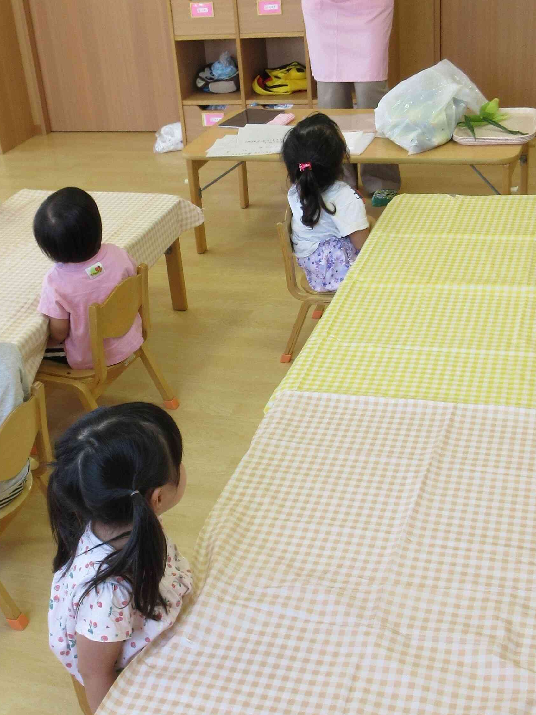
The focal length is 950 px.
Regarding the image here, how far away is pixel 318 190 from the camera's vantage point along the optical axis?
112 inches

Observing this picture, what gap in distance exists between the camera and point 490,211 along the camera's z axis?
111 inches

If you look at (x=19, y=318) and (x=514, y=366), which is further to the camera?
(x=19, y=318)

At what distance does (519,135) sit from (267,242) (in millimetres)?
1160

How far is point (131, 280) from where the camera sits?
8.48ft

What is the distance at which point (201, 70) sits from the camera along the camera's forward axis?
521 cm

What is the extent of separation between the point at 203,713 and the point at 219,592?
0.79 ft

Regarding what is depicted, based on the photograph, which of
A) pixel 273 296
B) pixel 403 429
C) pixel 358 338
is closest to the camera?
pixel 403 429

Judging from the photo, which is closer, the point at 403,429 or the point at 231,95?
the point at 403,429

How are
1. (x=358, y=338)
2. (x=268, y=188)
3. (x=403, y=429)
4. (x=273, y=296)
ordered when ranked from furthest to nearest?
(x=268, y=188), (x=273, y=296), (x=358, y=338), (x=403, y=429)

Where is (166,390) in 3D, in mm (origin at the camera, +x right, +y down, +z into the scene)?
(-321, 103, 2970)

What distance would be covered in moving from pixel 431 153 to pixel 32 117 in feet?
11.0

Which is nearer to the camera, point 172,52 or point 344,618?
point 344,618

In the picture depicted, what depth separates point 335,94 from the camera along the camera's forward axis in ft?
14.0

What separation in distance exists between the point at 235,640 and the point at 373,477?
452 millimetres

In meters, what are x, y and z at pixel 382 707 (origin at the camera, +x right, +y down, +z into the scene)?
(0.16, 0.48, 1.30)

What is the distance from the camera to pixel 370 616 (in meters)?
1.44

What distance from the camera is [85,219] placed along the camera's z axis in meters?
2.47

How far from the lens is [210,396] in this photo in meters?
3.02

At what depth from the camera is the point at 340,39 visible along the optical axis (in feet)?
13.6

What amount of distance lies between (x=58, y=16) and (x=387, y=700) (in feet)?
16.8

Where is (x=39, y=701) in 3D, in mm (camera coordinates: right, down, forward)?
(-484, 727, 1990)

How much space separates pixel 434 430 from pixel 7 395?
939 mm
